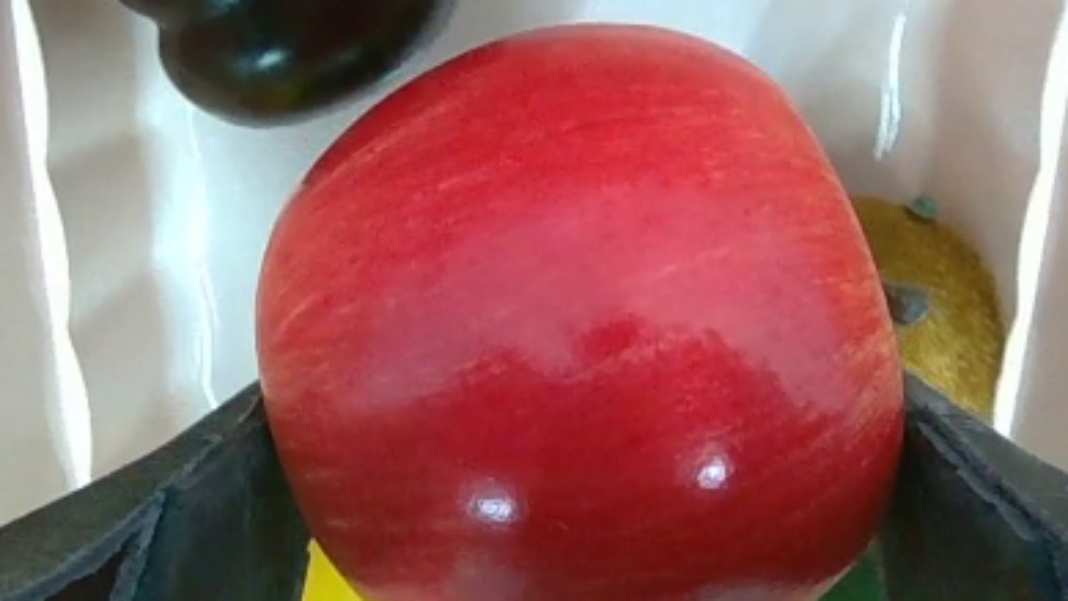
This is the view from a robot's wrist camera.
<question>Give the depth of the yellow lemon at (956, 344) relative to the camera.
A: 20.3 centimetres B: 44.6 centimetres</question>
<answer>A</answer>
